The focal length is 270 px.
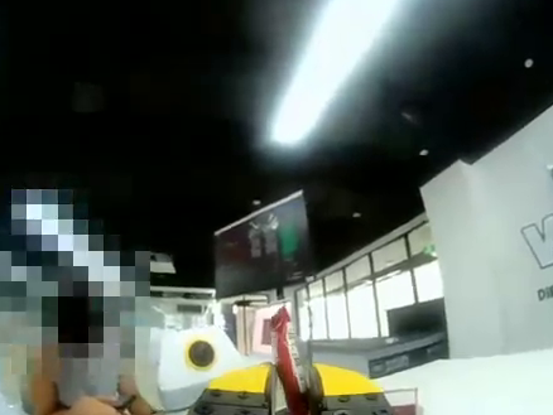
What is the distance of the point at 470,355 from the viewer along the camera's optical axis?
5.934 ft

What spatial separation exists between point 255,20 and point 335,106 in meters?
0.986

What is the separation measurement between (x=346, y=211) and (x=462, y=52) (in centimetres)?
252.5

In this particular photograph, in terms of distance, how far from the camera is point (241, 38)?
61.63 inches

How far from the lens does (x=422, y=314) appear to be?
2.981m

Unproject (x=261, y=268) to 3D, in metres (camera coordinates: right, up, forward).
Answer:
(-0.061, -0.247, 1.073)

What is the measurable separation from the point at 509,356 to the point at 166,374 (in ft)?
3.883

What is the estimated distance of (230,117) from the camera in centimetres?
219.6

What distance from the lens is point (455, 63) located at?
1.535 metres

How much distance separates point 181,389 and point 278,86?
2082mm

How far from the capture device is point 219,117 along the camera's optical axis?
2.186 m

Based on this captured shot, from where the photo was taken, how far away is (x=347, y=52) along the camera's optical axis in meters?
1.472

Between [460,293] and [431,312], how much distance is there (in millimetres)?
867

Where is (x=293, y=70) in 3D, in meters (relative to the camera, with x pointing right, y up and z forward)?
(0.111, 1.033, 1.807)

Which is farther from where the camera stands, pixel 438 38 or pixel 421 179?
pixel 421 179

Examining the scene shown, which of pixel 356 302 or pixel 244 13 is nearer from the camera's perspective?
pixel 244 13

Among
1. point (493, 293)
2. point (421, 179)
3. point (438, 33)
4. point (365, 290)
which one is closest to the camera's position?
point (438, 33)

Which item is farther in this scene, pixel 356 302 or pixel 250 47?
pixel 356 302

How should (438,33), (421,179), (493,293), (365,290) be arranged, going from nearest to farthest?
(438,33)
(493,293)
(421,179)
(365,290)

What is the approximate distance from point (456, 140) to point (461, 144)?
11.0 centimetres

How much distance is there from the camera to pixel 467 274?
6.946 feet

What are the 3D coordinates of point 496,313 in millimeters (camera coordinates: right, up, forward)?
(2025, -914, 1691)

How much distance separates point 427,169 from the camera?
2713mm
